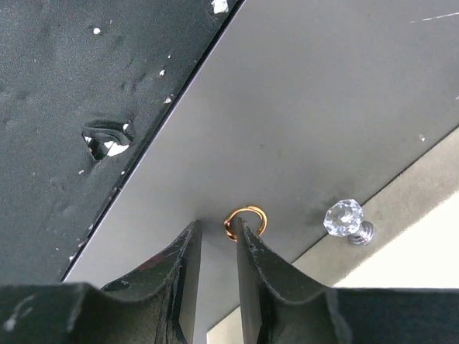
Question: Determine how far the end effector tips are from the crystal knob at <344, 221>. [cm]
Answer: The Euclidean distance from the gripper fingertips to the crystal knob at <344, 221> is 5.9 centimeters.

